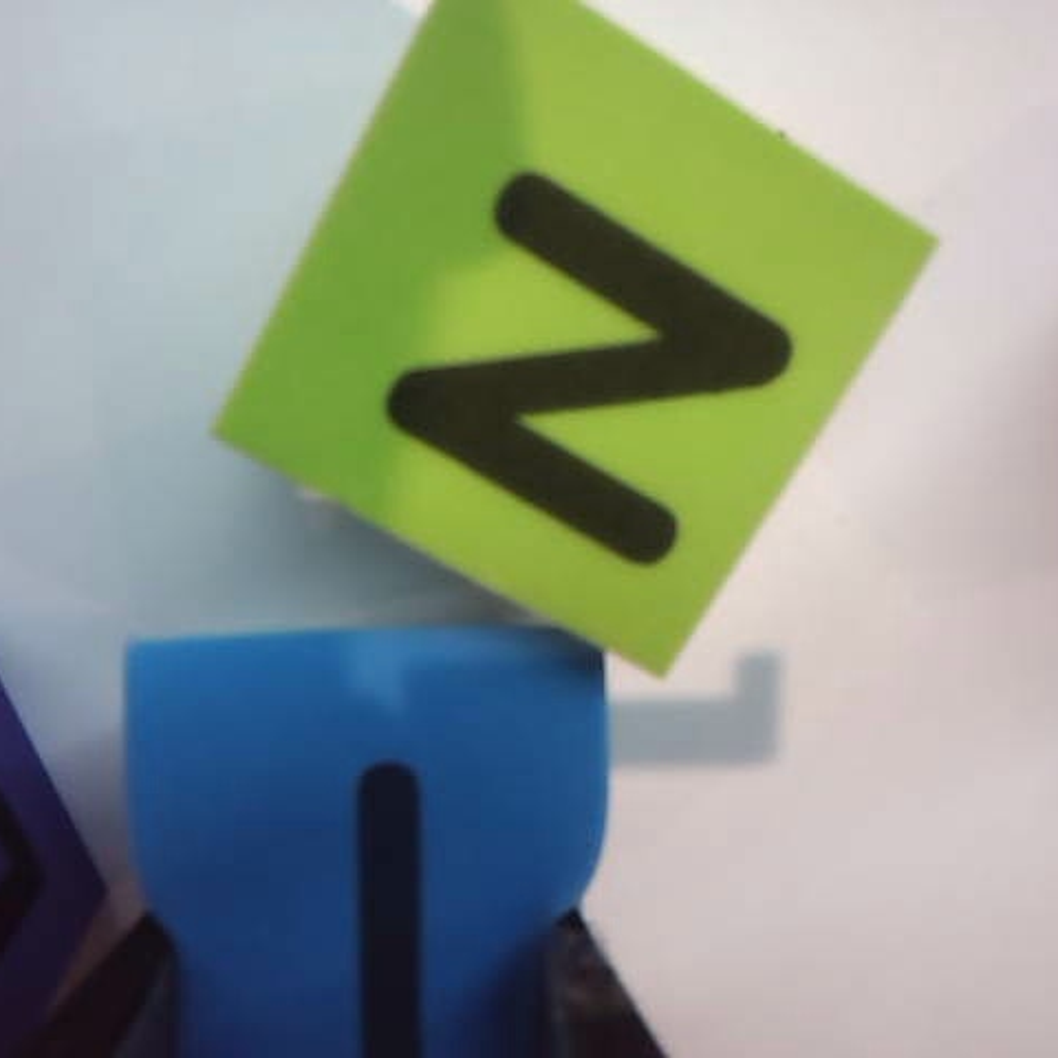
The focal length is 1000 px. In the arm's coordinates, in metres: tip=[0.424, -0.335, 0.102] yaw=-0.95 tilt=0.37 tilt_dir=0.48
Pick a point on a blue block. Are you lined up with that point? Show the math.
Blue block: at (369, 810)
Spot straight below the gripper: (368, 906)
Error right in the image ≈ 0.001 m
Error up in the image ≈ 0.009 m
Image right, in the arm's axes = (cos(yaw), sin(yaw)) = (cos(-0.95), sin(-0.95)) = (0.582, -0.813)
Image up, in the arm's axes = (-sin(yaw), cos(yaw)) = (0.813, 0.582)
Move = error right × image right + error up × image up = 0.001 × (0.582, -0.813) + 0.009 × (0.813, 0.582) = (0.008, 0.004) m
Goal = tip + move = (0.424, -0.335) + (0.008, 0.004) = (0.432, -0.331) m
Distance to move = √(0.008² + 0.004²) = 0.009 m
Lined up (within 0.02 m)? 0.009 < 0.02, so yes
